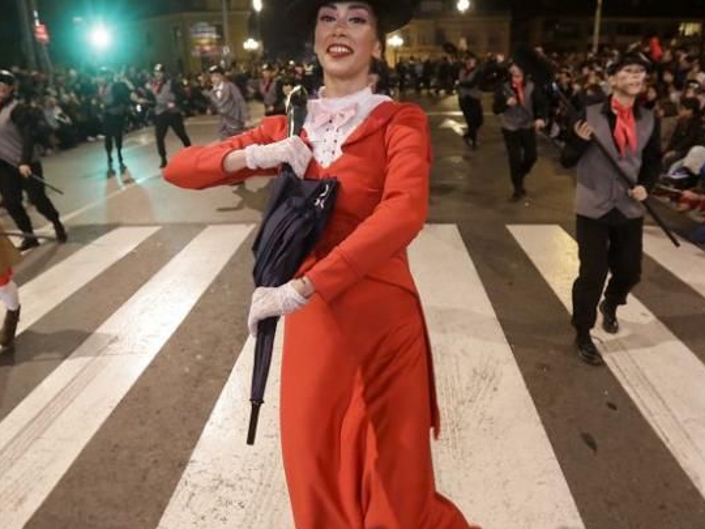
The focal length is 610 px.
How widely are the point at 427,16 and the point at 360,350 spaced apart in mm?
86413

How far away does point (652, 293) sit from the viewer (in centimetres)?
571

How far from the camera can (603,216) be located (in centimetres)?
437

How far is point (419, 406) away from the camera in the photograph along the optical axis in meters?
2.08

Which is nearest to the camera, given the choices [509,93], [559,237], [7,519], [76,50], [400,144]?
[400,144]

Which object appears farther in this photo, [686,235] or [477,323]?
[686,235]

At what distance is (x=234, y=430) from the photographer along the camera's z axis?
3.64 meters

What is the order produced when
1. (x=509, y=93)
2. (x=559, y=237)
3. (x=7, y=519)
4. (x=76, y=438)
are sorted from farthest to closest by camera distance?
(x=509, y=93) > (x=559, y=237) > (x=76, y=438) > (x=7, y=519)

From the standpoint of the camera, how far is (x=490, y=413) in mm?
3739

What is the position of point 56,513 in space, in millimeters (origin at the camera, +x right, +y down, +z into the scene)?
(-1483, 1253, 2989)

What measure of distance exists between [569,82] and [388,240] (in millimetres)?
17826

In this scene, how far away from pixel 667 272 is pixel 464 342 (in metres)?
2.87

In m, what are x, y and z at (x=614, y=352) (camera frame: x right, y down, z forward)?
(1.94, 0.66, 4.56)

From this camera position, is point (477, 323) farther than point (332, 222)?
Yes

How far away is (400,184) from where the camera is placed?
1.96m

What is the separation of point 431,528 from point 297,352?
29.6 inches

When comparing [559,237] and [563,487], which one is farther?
[559,237]

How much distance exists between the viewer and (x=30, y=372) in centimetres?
446

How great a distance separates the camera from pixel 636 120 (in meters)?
4.29

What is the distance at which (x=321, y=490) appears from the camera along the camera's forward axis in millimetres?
2031

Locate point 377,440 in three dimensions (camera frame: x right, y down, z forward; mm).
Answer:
(84, 584, 1998)

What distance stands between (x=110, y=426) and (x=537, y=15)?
88.7 meters

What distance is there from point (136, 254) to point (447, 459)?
503cm
